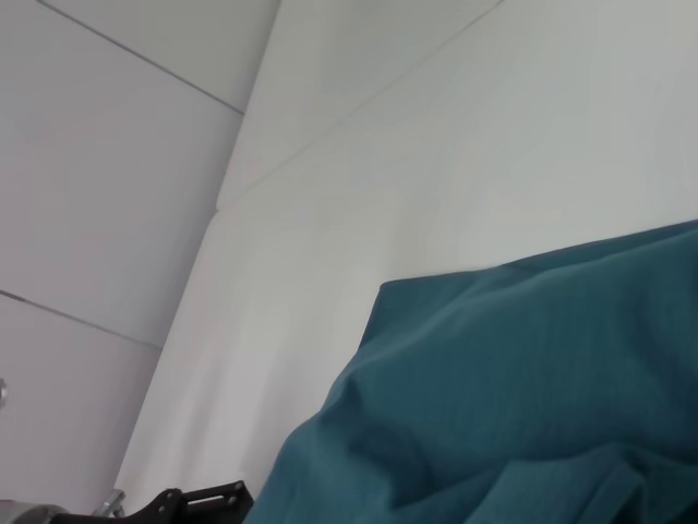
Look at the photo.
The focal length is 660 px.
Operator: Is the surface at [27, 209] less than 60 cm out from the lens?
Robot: no
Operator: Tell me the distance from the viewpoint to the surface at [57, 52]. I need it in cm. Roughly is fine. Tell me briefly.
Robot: The depth is 92 cm.
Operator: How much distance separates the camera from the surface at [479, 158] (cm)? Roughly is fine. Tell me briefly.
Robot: Somewhere near 42 cm.
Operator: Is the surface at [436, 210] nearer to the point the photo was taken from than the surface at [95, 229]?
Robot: yes
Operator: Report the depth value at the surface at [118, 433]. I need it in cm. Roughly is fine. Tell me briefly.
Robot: I'd estimate 92 cm.
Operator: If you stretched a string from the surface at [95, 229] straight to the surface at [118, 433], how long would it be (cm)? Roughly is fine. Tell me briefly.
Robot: About 28 cm, straight-line.
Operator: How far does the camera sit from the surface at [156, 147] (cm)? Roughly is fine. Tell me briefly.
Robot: The depth is 99 cm.
